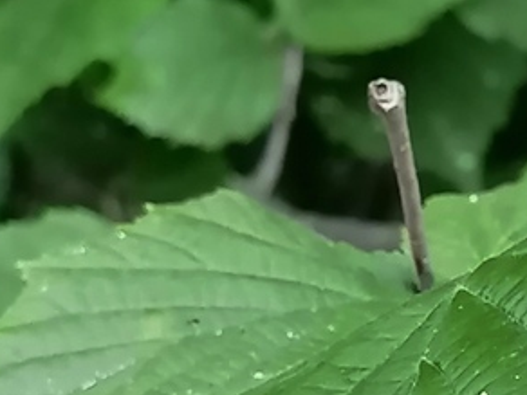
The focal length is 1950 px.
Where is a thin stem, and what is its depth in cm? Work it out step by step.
Position in the image: (403, 168)
Edges: (383, 80), (428, 289)
Size in the image = √((428 - 383)² + (289 - 80)²) = 214 px
Physical size ≈ 2.6 cm
Distance = focal length · physical size / size in the image = 1950 · 2.6 / 214 = 23.7 cm
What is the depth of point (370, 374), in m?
0.221
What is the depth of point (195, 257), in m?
0.244
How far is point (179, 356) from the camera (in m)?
0.237
